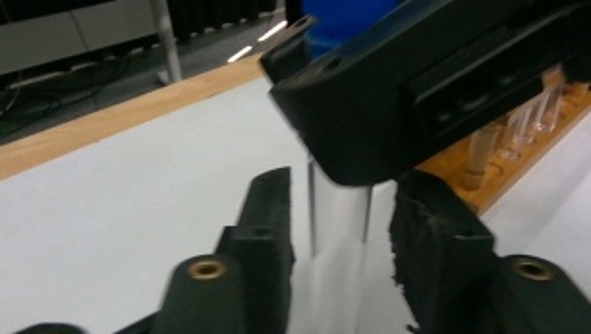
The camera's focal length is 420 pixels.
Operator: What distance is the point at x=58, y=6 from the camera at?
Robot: 173.4 cm
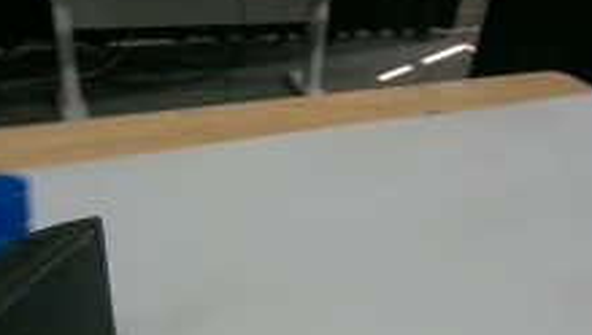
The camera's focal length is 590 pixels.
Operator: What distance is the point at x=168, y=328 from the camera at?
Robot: 27.9 cm
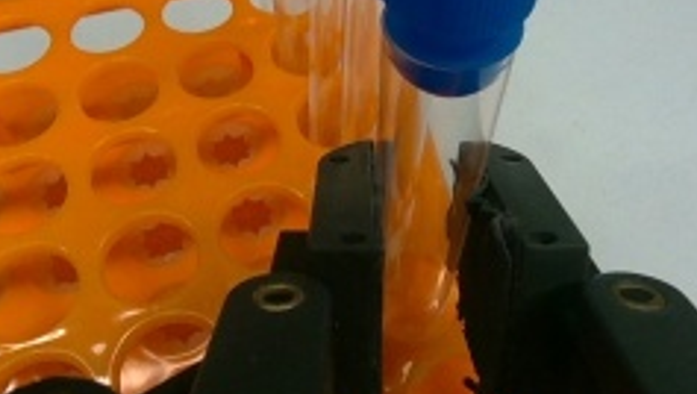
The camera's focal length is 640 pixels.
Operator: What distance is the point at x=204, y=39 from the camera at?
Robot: 15.6 cm
